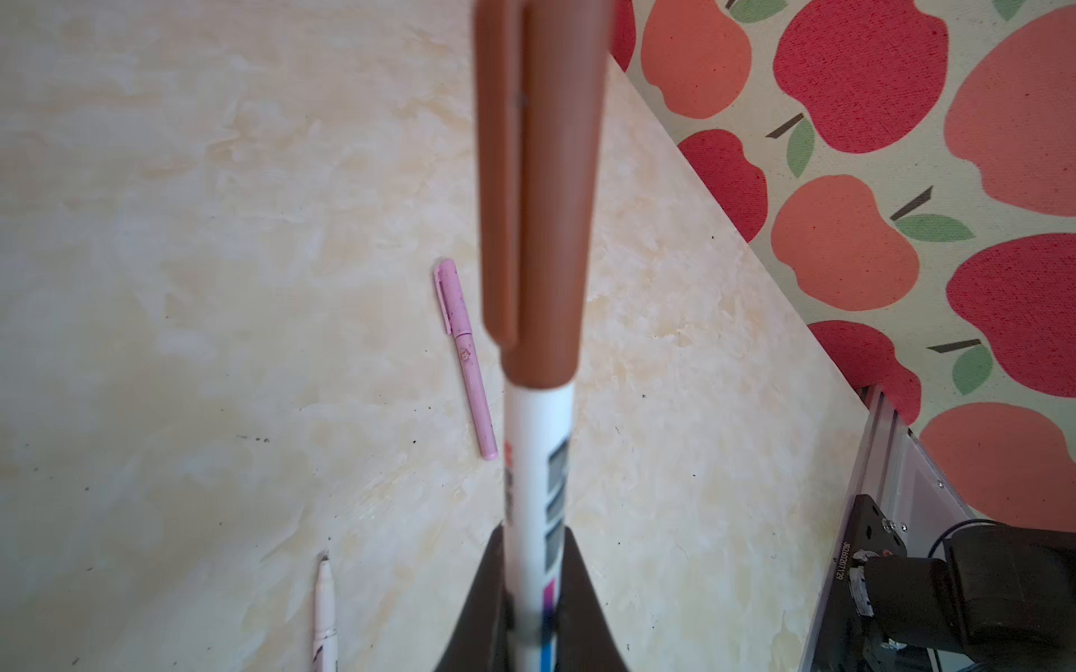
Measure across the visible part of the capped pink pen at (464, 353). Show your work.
True span ≈ 13.7 cm
Edges: (441, 260), (491, 460)
Span in the image = √((491 − 441)² + (460 − 260)²) = 206 px
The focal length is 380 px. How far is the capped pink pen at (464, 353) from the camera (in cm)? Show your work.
Depth = focal length × true span / span in the image = 380 × 13.7 / 206 = 25.3 cm
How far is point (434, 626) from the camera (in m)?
0.198
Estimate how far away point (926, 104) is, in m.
0.422
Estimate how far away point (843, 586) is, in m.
0.341
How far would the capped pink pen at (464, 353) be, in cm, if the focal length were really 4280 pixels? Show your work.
Depth = focal length × true span / span in the image = 4280 × 13.7 / 206 = 284.6 cm
